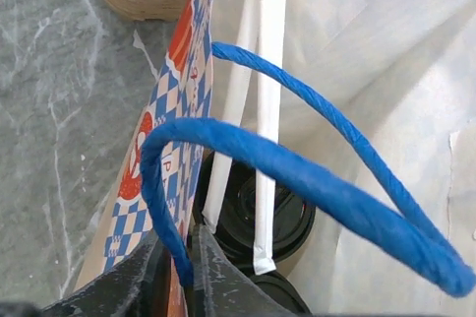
the coffee at 235,214 offset from gripper (L/R):
1.1 in right.
the coffee at 235,214 depth from viewpoint:
10.9 in.
